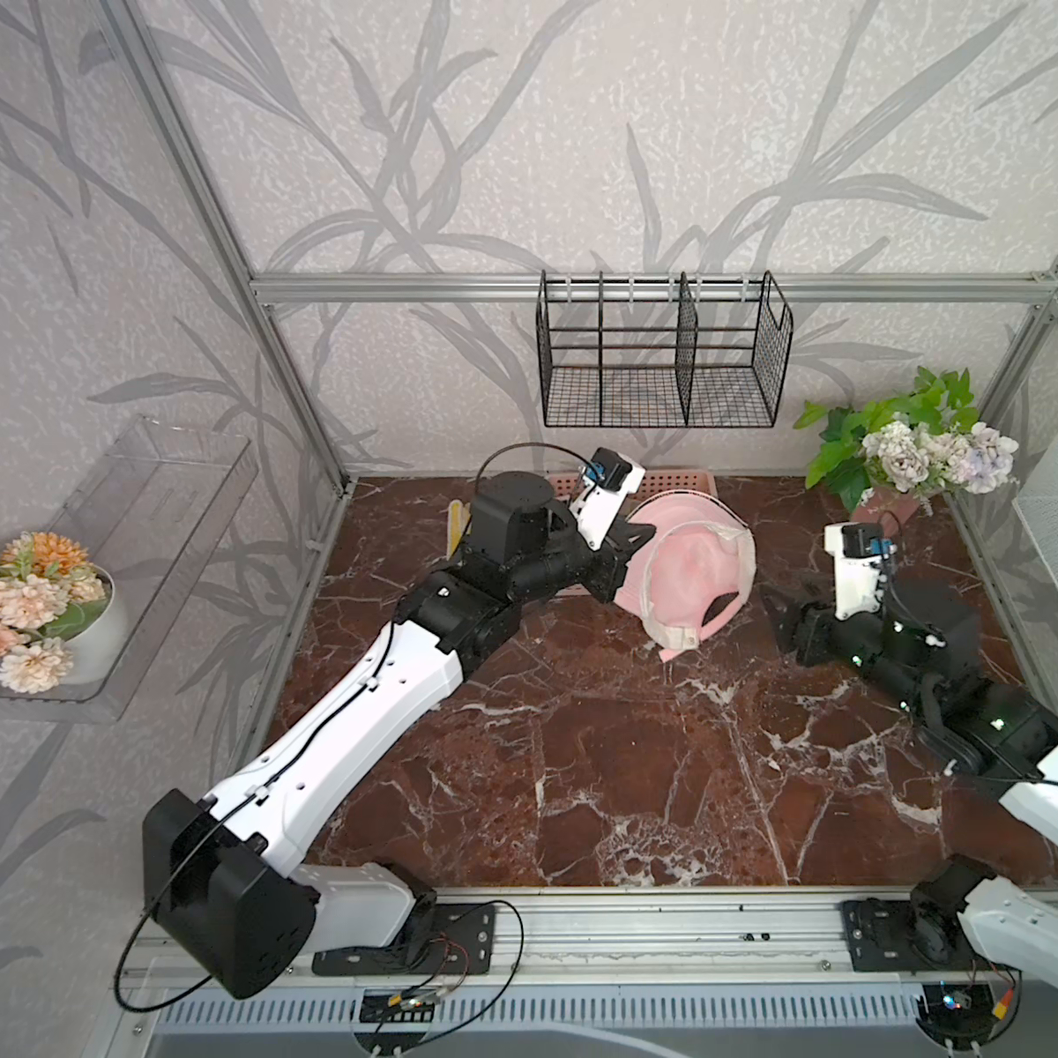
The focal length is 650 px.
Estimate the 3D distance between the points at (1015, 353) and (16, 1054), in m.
1.509
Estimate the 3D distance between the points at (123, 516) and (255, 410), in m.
0.319
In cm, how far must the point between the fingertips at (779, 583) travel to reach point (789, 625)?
8.9
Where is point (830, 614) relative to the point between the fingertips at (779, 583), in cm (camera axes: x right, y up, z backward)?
2.3, -2.2, 10.1
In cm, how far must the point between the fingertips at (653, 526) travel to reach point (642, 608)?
12.4
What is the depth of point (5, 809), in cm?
60.5
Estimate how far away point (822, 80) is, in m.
0.786
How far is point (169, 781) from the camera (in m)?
0.822
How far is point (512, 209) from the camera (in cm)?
89.9
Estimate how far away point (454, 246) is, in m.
0.936
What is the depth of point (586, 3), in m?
0.727
